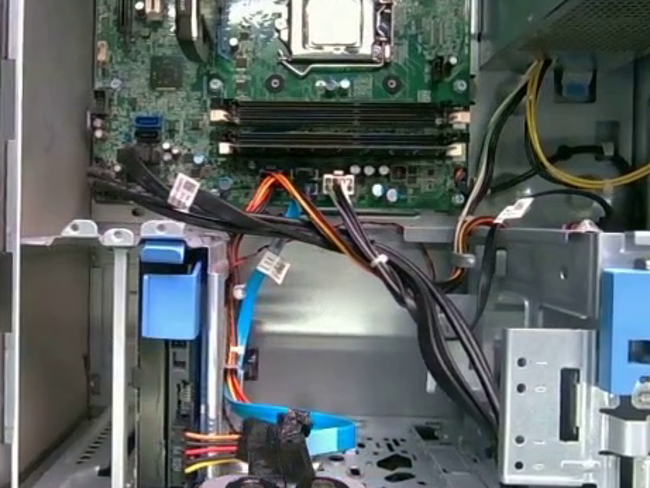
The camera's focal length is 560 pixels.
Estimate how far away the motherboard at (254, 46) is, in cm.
36.6
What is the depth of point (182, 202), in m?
0.301
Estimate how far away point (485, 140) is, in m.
0.355
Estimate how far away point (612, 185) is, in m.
0.304
